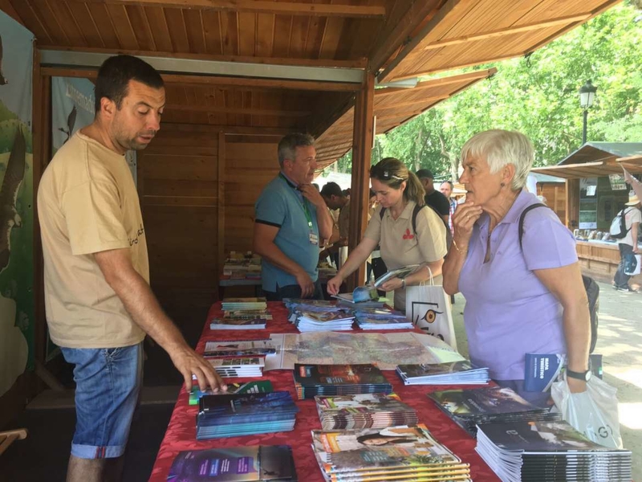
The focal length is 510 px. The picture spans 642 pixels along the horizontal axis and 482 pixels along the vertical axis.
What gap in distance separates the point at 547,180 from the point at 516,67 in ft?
17.8

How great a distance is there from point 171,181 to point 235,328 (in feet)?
17.1

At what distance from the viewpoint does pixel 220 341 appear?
194 cm

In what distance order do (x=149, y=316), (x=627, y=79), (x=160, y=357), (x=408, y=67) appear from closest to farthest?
(x=149, y=316), (x=408, y=67), (x=160, y=357), (x=627, y=79)

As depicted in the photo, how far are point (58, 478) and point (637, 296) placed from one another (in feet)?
28.1

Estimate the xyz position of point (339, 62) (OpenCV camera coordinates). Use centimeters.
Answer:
(14, -140, 398)

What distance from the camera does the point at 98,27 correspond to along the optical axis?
3.62 meters

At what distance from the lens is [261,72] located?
3947 millimetres

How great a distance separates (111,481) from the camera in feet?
5.80

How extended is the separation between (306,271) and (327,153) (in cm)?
762

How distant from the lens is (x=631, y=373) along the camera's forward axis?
15.0 feet

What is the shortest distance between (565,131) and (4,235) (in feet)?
58.7

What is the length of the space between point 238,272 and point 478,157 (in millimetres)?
3274

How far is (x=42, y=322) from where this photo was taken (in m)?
3.78

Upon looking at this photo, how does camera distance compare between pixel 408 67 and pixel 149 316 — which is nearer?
pixel 149 316

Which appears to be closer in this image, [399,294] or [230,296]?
[399,294]

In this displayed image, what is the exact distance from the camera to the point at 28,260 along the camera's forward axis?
134 inches

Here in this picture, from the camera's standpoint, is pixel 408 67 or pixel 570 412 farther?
pixel 408 67

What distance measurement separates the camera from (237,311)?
2.49 meters

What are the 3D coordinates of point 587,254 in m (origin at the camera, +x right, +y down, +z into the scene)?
(5.60, 0.28, 10.62)

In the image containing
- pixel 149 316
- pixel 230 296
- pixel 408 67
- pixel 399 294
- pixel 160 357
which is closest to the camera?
pixel 149 316

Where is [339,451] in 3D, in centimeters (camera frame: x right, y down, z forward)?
(4, 42, 102)

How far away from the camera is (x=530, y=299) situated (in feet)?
5.62
